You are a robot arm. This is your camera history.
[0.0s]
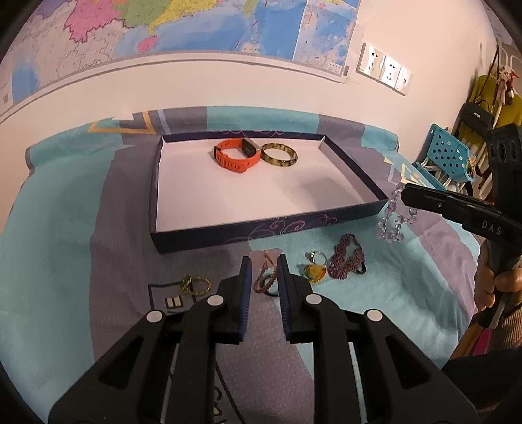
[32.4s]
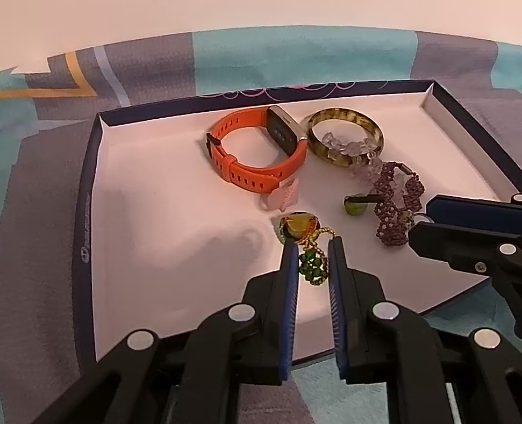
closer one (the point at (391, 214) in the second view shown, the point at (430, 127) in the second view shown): The point at (391, 214) in the second view shown.
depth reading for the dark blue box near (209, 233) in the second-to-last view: 17 cm.
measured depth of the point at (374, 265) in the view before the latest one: 20 cm.
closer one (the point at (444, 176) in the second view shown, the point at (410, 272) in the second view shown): The point at (410, 272) in the second view shown.
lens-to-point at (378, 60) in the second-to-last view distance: 34 cm.
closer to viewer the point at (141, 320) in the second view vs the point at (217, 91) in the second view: The point at (141, 320) in the second view.
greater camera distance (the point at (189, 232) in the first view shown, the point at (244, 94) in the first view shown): The point at (244, 94) in the first view shown.
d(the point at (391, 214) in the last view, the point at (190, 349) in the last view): 16 cm.
